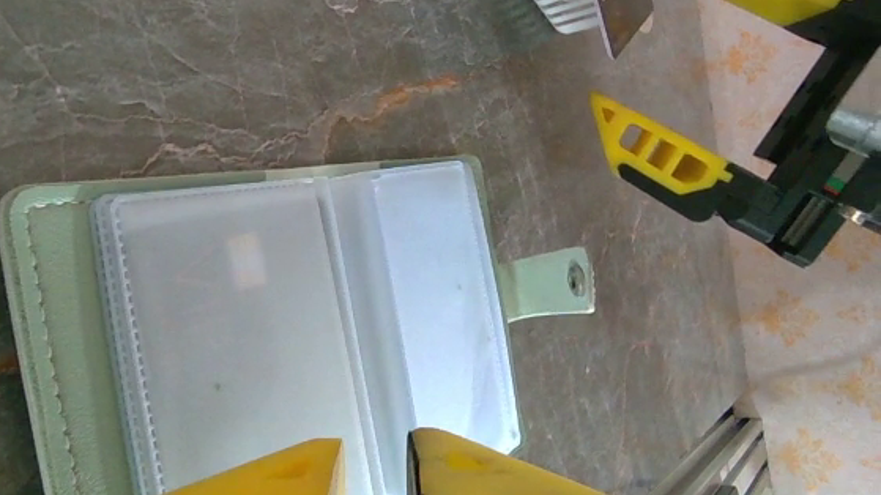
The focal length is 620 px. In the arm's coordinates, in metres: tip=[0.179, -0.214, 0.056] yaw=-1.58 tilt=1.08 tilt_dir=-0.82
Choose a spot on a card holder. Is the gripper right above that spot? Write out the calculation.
Card holder: pixel (282, 328)
Going straight down, the gripper lands at: (219, 447)
Gap right in the picture ≈ 0.016 m
Gap up in the picture ≈ 0.023 m
Picture right, in the arm's axes = (cos(yaw), sin(yaw)) = (cos(-1.58), sin(-1.58)) = (-0.009, -1.000)
Picture up, in the arm's axes = (-sin(yaw), cos(yaw)) = (1.000, -0.009)
Move = gap right × picture right + gap up × picture up = 0.016 × (-0.009, -1.000) + 0.023 × (1.000, -0.009) = (0.023, -0.016) m
Target = tip + move = (0.179, -0.214) + (0.023, -0.016) = (0.202, -0.230) m
Distance to move = √(0.023² + (-0.016)²) = 0.028 m
Lined up (within 0.02 m)? 0.028 ≥ 0.02, so no
